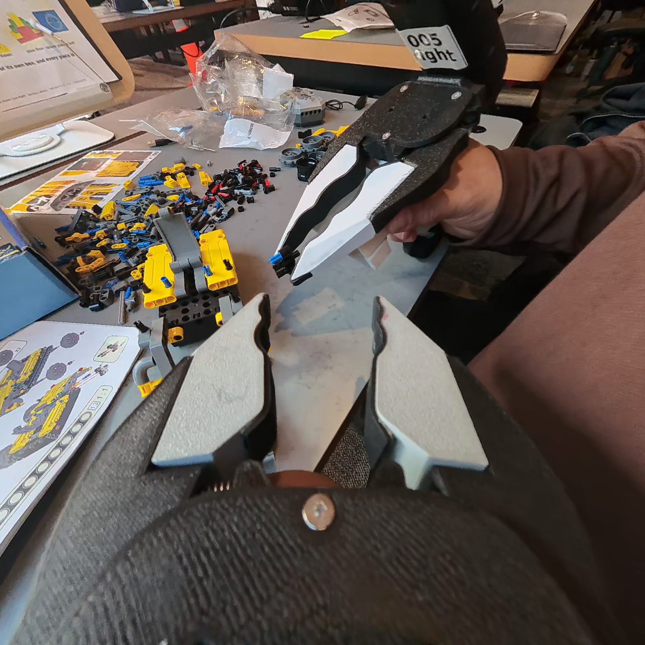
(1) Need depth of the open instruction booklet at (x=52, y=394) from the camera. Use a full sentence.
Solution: The scene depth at the open instruction booklet at (x=52, y=394) is 0.195 meters.
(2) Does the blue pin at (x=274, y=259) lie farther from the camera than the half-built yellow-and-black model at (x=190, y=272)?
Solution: no
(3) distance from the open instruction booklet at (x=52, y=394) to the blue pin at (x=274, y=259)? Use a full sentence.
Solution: The open instruction booklet at (x=52, y=394) and the blue pin at (x=274, y=259) sit about 0.188 meters from each other.
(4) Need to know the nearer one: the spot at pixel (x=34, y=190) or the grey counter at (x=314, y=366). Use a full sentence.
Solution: Between the spot at pixel (x=34, y=190) and the grey counter at (x=314, y=366), the one closer to the camera is the grey counter at (x=314, y=366).
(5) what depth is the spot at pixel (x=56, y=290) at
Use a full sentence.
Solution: The spot at pixel (x=56, y=290) lies at roughly 0.236 meters from the camera.
